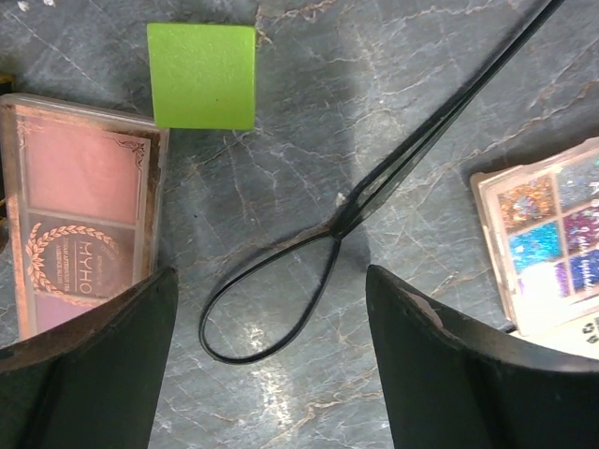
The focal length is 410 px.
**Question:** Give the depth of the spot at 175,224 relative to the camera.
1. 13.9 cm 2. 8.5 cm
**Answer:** 1

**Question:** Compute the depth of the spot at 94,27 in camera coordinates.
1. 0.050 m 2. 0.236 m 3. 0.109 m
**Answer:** 3

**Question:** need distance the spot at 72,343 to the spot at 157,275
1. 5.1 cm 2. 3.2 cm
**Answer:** 1

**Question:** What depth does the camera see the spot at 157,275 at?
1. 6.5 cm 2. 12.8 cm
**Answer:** 2

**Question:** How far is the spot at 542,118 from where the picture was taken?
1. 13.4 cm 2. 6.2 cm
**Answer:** 1

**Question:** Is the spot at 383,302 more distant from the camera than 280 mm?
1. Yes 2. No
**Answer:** 2

